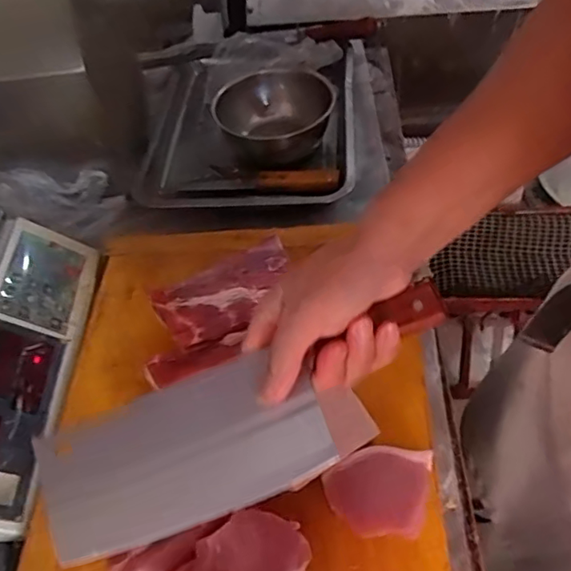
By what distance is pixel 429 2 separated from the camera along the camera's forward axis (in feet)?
3.453

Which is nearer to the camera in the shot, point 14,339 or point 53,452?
point 53,452

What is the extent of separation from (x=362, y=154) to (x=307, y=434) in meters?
0.513

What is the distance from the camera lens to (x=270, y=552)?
41.3cm

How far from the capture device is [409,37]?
1052 mm

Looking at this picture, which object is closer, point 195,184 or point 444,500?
point 444,500

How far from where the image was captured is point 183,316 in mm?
553

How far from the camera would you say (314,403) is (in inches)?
14.86

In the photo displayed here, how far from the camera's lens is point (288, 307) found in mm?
363

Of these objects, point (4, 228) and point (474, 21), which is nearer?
point (4, 228)

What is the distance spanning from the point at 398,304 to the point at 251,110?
1.790ft

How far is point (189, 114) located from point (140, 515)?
68.4 cm

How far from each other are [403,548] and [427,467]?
0.222 feet

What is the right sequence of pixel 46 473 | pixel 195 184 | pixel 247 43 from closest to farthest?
pixel 46 473, pixel 195 184, pixel 247 43

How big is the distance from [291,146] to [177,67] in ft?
1.021

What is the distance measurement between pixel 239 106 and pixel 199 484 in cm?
61.0

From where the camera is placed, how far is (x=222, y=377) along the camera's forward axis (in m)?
0.391

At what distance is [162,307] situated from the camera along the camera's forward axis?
21.65 inches

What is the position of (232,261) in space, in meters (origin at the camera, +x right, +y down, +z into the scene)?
(-0.055, -0.025, 0.581)

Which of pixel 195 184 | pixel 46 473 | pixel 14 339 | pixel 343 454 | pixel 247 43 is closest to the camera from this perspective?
pixel 46 473

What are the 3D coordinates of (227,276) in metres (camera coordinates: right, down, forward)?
(-0.060, -0.009, 0.574)

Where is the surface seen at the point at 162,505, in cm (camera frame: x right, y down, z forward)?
(-8.2, 14.8, 37.1)

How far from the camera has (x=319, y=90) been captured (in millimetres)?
835
